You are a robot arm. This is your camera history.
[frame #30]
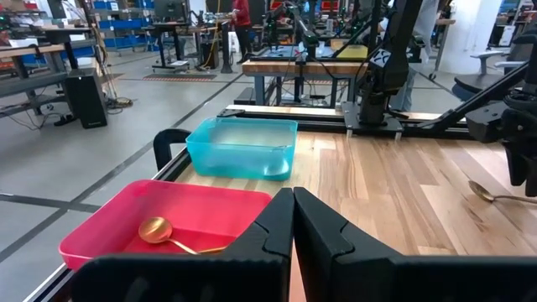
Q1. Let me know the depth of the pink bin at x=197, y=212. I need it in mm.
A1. ~349 mm

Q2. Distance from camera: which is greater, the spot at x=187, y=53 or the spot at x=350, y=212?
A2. the spot at x=187, y=53

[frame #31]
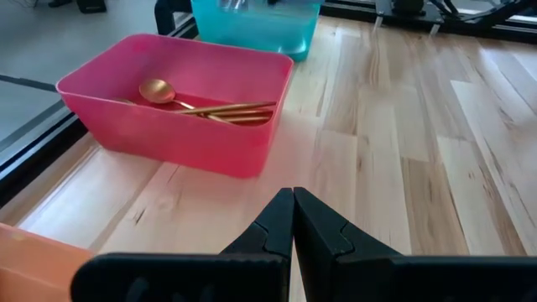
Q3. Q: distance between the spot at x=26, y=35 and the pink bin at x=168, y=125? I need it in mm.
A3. ~3075 mm

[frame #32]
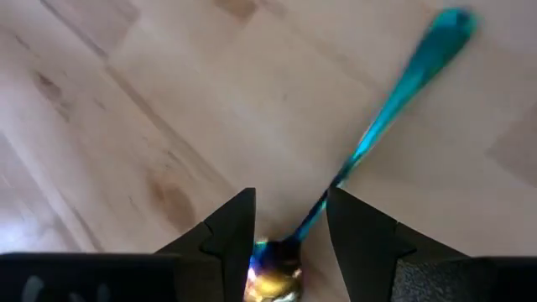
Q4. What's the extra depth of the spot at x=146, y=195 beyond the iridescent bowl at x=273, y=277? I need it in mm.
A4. ~30 mm

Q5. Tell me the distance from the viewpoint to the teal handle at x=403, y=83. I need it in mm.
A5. ~115 mm

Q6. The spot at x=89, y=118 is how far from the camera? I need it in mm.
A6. ~163 mm

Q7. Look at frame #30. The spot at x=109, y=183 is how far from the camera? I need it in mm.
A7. ~1995 mm

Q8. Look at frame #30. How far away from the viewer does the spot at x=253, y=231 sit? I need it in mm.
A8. ~68 mm

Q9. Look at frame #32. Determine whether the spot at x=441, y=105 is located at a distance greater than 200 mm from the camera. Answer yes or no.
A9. no

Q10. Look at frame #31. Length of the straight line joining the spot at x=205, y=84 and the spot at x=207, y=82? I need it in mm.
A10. ~4 mm

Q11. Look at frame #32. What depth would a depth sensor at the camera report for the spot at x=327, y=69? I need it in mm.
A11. ~126 mm

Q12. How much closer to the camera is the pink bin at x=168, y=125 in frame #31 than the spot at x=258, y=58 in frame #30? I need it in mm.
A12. 1514 mm

